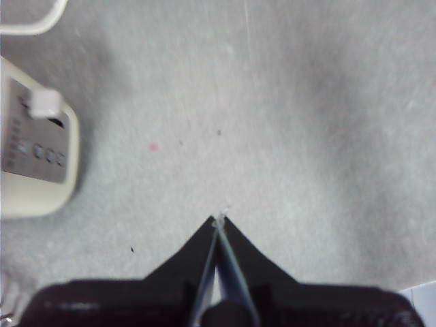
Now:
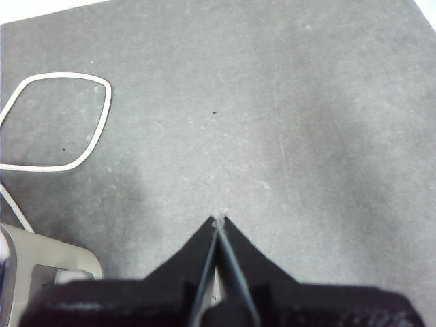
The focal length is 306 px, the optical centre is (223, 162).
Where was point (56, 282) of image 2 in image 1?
[32, 97]
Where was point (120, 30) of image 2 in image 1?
out of view
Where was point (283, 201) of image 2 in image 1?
[246, 63]
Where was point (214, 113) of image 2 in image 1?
out of view
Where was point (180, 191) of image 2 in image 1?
[148, 53]
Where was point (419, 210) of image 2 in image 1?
[368, 71]
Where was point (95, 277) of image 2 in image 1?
[71, 118]
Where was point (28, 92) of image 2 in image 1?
out of view
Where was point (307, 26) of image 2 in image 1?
out of view
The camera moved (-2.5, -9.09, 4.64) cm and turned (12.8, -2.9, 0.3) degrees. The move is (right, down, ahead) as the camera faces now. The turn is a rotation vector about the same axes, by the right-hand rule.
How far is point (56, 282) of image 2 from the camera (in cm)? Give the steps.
In image 1: (32, 97)
Lens distortion: small
With the camera's turn undone = (32, 97) rotated by (-12.8, 2.9, -0.3) degrees = (56, 168)
Parallax in y = 168 - 282 = -114 px
Pixels from centre = 168 - 162 = 6 px
Depth = (focal length * move down - pixels from centre * move ahead) / parallax = (306 * (-9.09) - 6 * 4.64) / (-114) = (-2781.54 - 27.84) / (-114) = -2809.38 / (-114) = 24.6 cm
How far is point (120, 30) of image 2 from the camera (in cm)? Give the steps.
In image 1: out of view, so can't triangulate
Depth ≈ 52.2 cm
